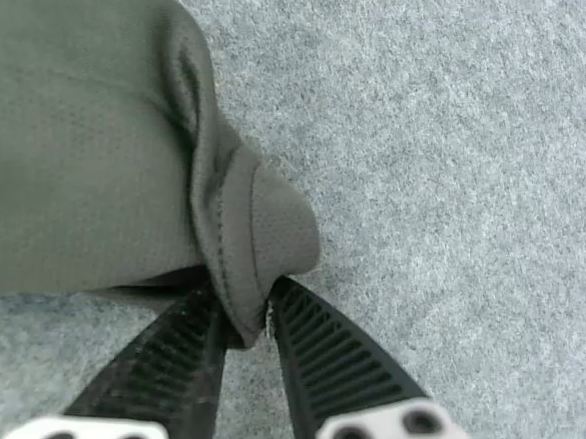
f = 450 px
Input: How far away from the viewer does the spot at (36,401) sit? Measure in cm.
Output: Roughly 12.6 cm from the viewpoint.
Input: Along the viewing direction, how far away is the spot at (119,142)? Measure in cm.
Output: It's about 11.5 cm away.
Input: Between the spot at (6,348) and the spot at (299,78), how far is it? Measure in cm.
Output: Somewhere around 13.5 cm.
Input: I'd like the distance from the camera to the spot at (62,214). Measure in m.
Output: Its depth is about 0.114 m.
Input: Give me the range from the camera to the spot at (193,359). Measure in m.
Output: Looks like 0.098 m.
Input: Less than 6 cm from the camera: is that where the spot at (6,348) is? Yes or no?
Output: No.
